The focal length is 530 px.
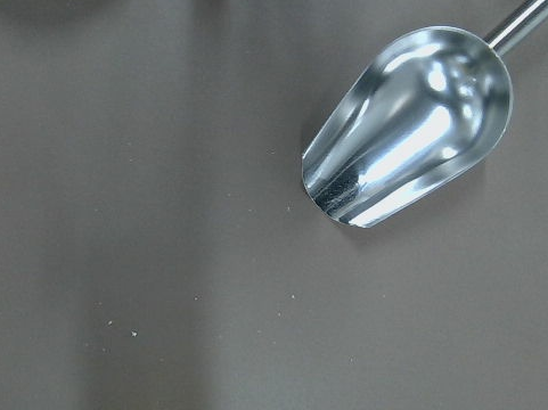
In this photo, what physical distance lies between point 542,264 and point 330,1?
0.25m

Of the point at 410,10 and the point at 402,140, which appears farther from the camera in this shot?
the point at 410,10

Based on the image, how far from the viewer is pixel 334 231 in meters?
0.39

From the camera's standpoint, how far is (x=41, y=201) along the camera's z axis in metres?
0.38

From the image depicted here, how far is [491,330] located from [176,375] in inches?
9.05

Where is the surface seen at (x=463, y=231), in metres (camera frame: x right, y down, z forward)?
(0.137, 0.020, 0.388)

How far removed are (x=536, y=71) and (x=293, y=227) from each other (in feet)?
0.69

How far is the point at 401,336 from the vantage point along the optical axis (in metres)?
0.38

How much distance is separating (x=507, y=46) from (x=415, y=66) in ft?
0.19

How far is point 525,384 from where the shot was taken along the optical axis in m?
0.38

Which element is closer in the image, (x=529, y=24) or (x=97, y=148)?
(x=529, y=24)

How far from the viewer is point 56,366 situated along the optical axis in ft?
1.22

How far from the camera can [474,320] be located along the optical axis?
38.3 cm

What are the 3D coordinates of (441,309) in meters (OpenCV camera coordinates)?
(0.121, 0.075, 0.383)

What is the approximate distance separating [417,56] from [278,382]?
247 mm

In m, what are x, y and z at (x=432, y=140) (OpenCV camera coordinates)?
(0.108, -0.044, 0.368)

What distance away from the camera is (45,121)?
1.269 ft

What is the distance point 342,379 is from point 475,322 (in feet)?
0.34

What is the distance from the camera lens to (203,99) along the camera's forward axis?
39.1 centimetres

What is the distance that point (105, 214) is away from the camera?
1.255 ft

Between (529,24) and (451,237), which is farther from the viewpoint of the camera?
(451,237)
